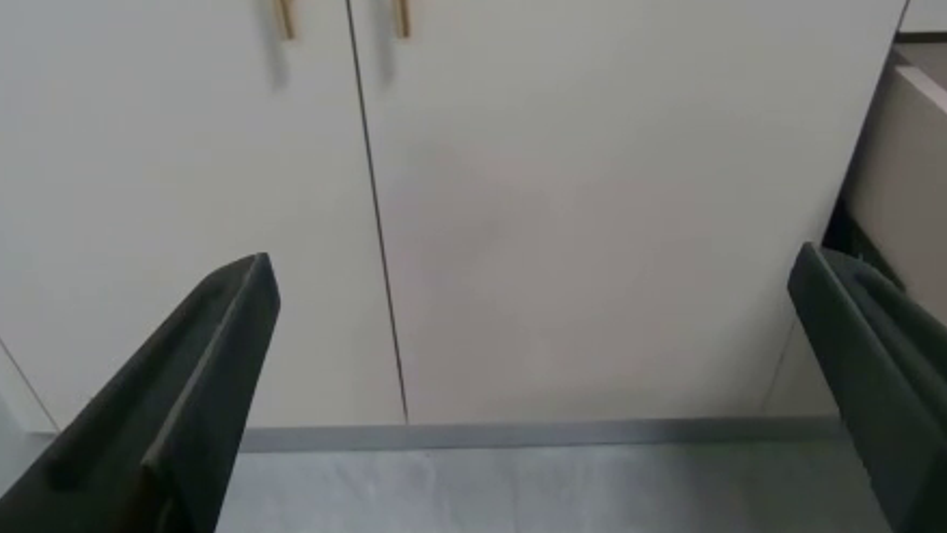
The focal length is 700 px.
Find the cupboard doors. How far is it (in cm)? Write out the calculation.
Position in the image: (443, 145)
Edge pixels: (376, 165), (844, 165)
Span in the image = 844 - 376 = 468 px
Actual span ~ 38.4 cm
Depth = focal length * actual span / span in the image = 700 * 38.4 / 468 = 57.4 cm
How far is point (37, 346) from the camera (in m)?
0.683
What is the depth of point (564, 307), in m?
0.665
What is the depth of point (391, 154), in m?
0.558
